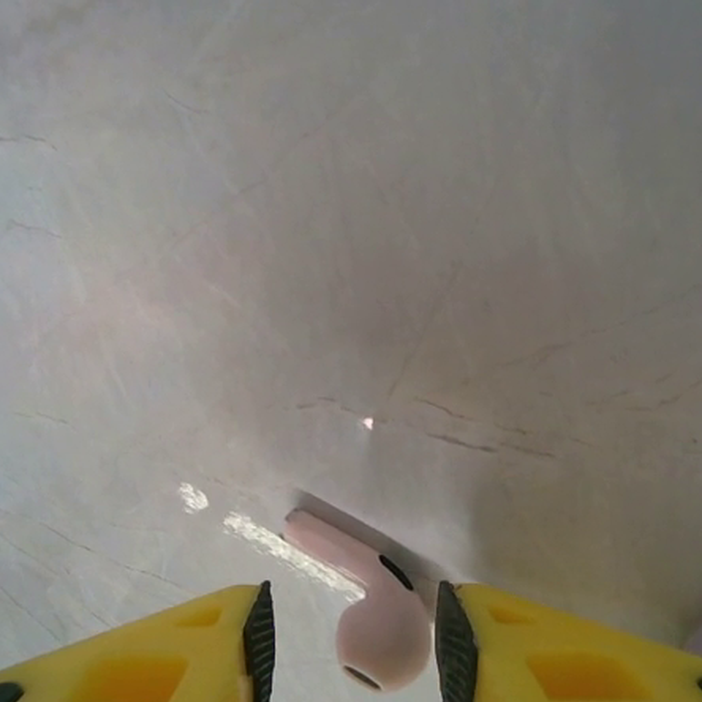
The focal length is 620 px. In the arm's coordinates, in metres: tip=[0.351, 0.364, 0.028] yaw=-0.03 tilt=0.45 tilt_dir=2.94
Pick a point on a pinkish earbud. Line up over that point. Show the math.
Pinkish earbud: at (384, 633)
Where the gripper would land: (378, 577)
Error right in the image ≈ 0.003 m
Error up in the image ≈ -0.006 m
Image right, in the arm's axes = (cos(yaw), sin(yaw)) = (cos(-0.03), sin(-0.03)) = (1.000, -0.030)
Image up, in the arm's axes = (-sin(yaw), cos(yaw)) = (0.030, 1.000)
Move = error right × image right + error up × image up = 0.003 × (1.000, -0.030) + (-0.006) × (0.030, 1.000) = (0.003, -0.006) m
Target = tip + move = (0.351, 0.364) + (0.003, -0.006) = (0.354, 0.358) m
Length of the move = √(0.003² + (-0.006)²) = 0.007 m
Lined up before the move (within 0.02 m)? 0.007 < 0.02, so yes
